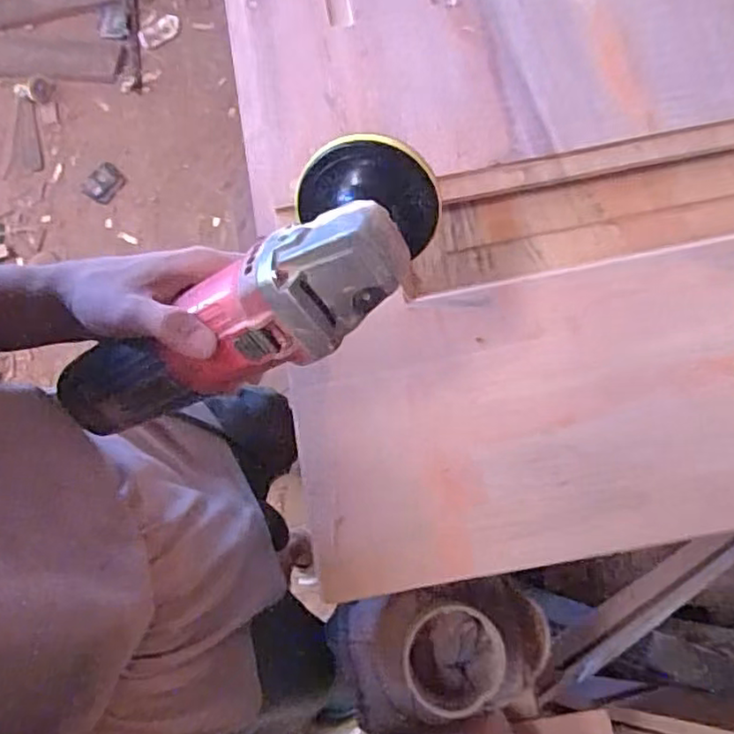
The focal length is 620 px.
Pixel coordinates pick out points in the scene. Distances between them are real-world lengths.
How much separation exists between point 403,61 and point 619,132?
18.7 cm

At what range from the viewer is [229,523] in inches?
21.28

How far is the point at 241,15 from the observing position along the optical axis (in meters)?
0.56

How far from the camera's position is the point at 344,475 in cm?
46.1

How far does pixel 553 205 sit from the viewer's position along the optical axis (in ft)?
1.68

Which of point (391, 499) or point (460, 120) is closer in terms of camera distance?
point (391, 499)

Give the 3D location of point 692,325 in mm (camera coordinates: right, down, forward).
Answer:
(244, -31, 468)

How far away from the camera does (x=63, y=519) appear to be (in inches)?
13.27

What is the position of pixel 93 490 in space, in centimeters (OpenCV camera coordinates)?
(-16.5, 7.5, 37.8)

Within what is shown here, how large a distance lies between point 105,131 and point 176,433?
1479 mm

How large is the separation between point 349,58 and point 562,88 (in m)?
0.18

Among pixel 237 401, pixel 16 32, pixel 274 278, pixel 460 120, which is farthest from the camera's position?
pixel 16 32

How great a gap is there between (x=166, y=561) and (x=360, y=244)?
0.864 feet

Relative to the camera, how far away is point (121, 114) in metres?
1.77

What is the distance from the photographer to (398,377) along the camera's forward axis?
47.7cm

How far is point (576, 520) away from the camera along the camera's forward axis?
17.12 inches

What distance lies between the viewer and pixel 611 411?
0.46 meters

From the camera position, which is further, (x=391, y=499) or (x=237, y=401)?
(x=237, y=401)

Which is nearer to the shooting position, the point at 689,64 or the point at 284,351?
the point at 284,351

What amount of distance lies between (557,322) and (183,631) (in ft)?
1.16

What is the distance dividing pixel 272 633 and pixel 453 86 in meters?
0.64

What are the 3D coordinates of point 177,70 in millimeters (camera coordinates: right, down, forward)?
(-535, -839, 1764)

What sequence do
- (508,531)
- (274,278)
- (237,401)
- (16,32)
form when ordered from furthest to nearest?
(16,32) → (237,401) → (508,531) → (274,278)
